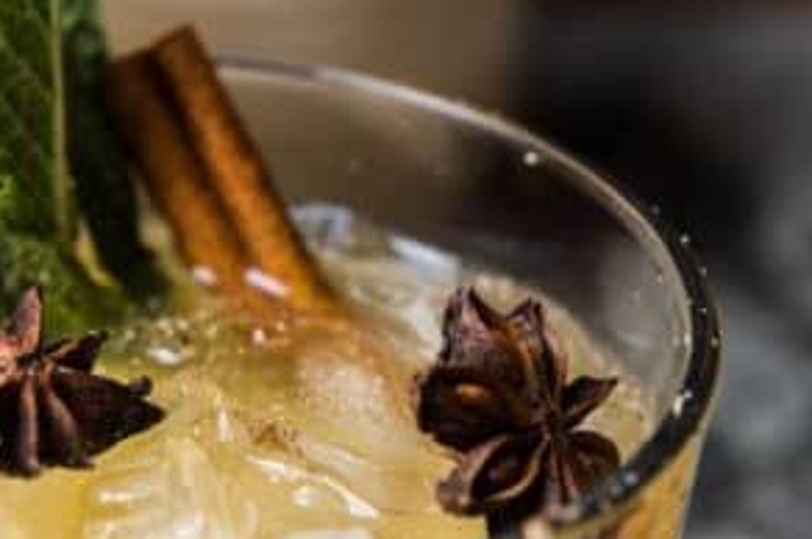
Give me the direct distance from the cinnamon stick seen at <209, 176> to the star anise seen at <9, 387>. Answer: 1.8 inches
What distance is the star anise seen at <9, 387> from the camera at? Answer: 14.3 inches
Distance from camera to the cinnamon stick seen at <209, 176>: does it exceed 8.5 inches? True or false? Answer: True
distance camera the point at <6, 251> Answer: 15.5 inches
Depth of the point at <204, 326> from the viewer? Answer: 15.7 inches
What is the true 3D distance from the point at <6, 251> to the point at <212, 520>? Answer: 1.7 inches
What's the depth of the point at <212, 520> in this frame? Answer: 14.2 inches
